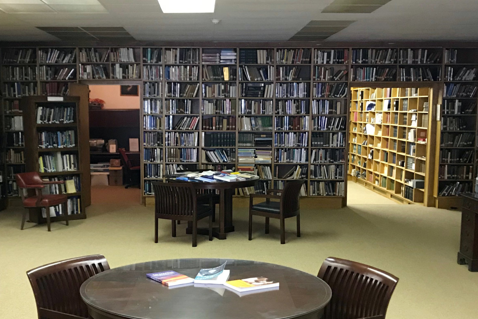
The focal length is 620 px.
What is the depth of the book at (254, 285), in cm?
299.6
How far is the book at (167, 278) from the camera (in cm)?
310.0
